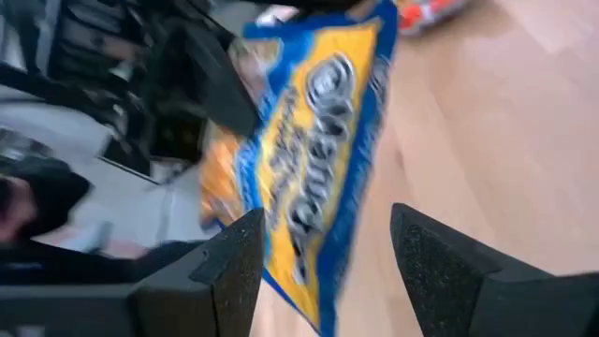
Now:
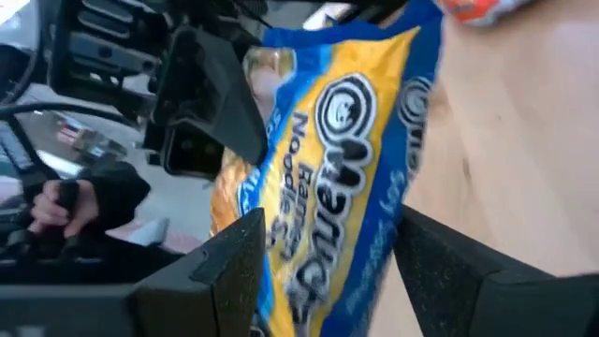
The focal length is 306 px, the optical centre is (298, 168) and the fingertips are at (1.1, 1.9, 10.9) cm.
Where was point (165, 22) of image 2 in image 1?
[136, 20]
